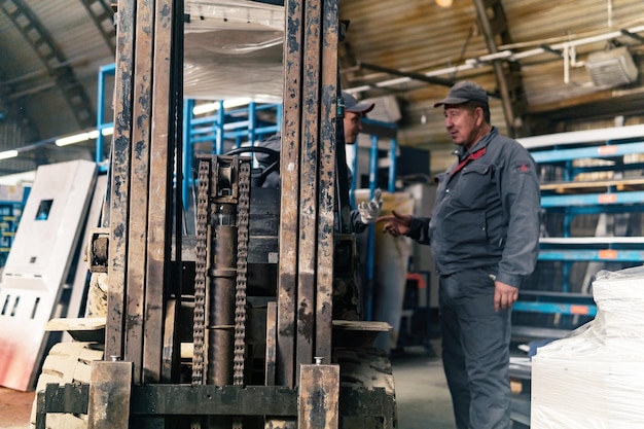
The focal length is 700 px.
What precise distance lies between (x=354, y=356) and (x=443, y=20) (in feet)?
33.7

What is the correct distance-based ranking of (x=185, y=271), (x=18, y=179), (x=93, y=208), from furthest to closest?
(x=18, y=179), (x=93, y=208), (x=185, y=271)

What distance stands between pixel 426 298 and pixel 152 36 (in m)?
7.88

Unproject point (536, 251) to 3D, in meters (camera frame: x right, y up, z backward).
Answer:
(1.23, -0.21, -4.01)

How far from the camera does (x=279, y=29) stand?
5109mm

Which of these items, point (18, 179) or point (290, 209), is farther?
point (18, 179)

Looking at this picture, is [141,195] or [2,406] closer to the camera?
[141,195]

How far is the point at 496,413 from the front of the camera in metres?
3.98

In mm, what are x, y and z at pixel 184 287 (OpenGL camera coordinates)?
(-654, -348, -3338)

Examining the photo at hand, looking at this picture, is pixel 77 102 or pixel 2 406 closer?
pixel 2 406

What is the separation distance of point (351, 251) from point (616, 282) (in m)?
1.35

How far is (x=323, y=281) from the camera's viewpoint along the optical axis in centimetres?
279

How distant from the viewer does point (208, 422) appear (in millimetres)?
2832

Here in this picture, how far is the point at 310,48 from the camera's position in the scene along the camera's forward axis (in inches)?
111

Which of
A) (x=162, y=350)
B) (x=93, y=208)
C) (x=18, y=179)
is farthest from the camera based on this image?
(x=18, y=179)

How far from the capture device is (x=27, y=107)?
16625 millimetres

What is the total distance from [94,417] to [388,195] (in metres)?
7.29

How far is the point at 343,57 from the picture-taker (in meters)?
14.4

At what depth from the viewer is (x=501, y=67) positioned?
12.3m

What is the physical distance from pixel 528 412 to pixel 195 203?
10.1ft

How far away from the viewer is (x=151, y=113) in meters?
2.80

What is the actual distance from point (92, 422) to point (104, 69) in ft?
19.4

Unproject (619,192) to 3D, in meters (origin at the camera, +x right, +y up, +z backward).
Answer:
(3.00, 0.22, -7.06)
